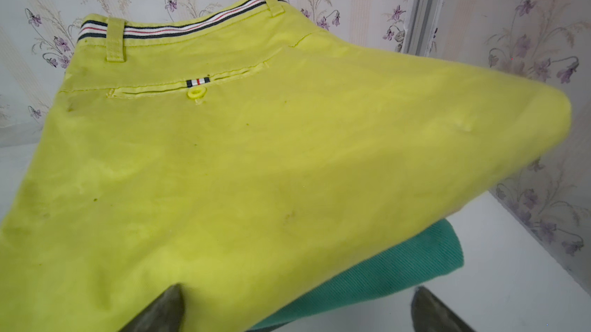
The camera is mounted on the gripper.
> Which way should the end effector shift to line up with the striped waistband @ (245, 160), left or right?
Left
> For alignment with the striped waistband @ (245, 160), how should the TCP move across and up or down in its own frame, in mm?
30 millimetres left and 26 millimetres up
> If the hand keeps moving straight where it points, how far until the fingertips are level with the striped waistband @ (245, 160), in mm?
67 millimetres
